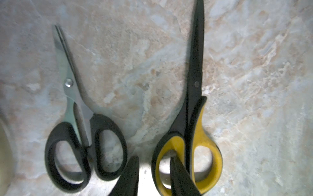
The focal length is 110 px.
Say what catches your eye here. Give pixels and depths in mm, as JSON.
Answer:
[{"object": "yellow-black scissors", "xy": [196, 95], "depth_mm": 97}]

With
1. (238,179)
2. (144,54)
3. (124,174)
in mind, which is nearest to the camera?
(124,174)

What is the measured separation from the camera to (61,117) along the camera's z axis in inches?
3.43

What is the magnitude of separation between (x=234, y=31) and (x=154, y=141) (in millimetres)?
124

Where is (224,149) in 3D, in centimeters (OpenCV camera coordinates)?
(7.2, 4.8, 11.3)

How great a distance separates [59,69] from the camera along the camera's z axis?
3.32 inches

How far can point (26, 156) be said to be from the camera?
0.085m

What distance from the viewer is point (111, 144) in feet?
0.311

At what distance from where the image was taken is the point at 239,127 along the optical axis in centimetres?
11.3

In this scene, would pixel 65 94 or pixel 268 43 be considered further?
pixel 268 43

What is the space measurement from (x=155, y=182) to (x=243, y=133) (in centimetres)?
10.0

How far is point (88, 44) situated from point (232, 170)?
17.7 cm

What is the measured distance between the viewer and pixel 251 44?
0.109 metres

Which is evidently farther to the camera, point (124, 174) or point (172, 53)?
point (172, 53)

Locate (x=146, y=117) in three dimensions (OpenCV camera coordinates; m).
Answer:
(-0.007, 0.015, 0.098)

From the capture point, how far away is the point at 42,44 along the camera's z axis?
8.2cm

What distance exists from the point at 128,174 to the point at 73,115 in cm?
6.0

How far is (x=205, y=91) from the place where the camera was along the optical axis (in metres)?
0.105
